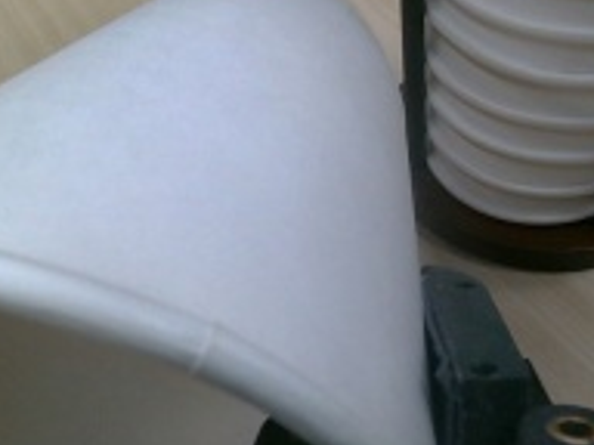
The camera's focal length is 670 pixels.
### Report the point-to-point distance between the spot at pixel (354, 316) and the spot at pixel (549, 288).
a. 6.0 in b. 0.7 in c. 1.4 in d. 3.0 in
a

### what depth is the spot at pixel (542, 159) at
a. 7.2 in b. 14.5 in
a

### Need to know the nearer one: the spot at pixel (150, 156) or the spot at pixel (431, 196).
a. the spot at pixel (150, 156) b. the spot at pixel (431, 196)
a

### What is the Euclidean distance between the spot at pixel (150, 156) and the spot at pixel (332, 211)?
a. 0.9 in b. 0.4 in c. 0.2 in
a

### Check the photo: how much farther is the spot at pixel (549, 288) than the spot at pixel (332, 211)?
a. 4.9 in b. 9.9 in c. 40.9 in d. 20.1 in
a

